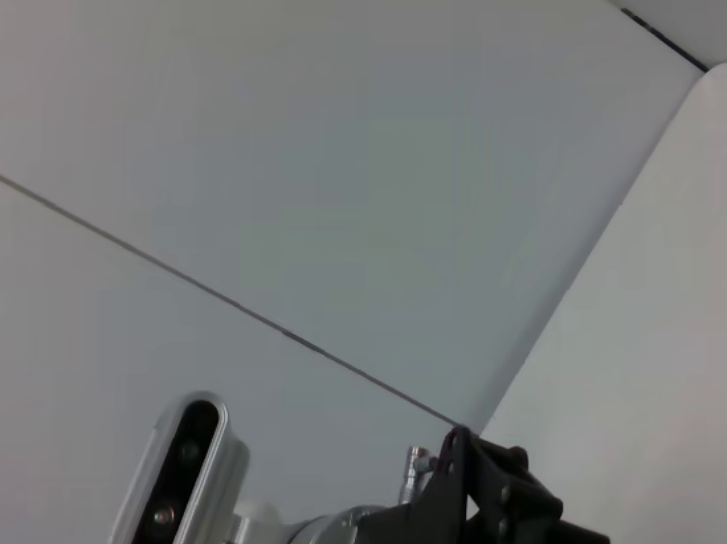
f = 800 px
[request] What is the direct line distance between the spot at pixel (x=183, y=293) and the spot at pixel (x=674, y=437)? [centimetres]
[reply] 40.7 centimeters
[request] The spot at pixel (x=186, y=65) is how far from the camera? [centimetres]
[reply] 66.9 centimeters
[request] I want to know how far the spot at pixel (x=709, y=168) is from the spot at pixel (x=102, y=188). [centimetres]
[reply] 49.6 centimeters
